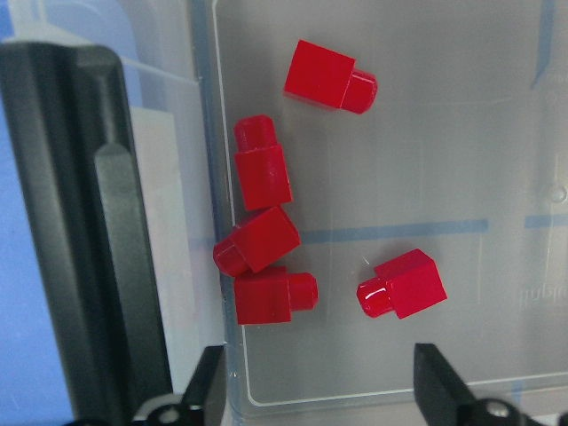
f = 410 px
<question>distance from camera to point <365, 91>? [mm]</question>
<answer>Around 261 millimeters.</answer>
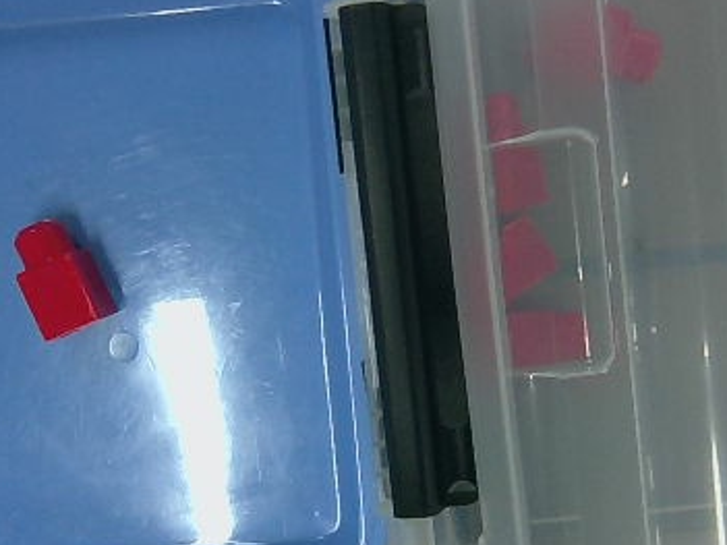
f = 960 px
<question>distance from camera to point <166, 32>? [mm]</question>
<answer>Around 502 millimeters.</answer>
